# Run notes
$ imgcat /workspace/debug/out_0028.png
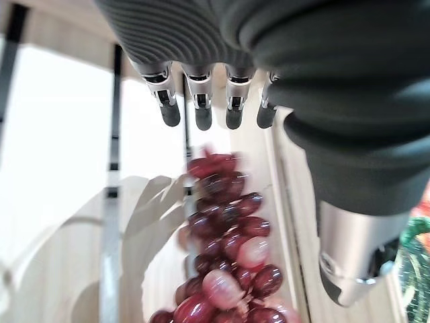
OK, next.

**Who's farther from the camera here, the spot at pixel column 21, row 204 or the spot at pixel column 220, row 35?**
The spot at pixel column 21, row 204.

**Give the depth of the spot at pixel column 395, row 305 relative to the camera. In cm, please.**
15.0 cm.

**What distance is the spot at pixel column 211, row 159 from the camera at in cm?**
19.0 cm.

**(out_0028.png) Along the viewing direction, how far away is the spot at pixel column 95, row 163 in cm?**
16.4 cm.

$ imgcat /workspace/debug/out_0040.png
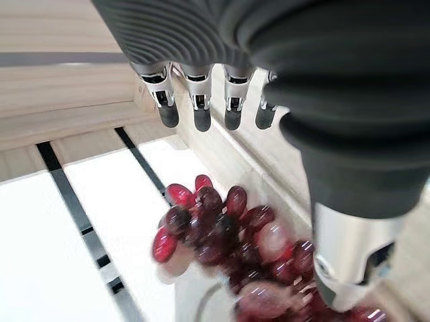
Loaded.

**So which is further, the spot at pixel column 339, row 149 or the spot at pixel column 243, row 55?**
The spot at pixel column 243, row 55.

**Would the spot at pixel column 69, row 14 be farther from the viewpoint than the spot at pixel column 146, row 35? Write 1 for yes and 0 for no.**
1

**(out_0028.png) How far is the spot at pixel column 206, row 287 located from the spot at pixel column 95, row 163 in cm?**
12.4 cm.

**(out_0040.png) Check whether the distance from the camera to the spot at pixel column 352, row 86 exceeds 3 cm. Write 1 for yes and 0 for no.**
1

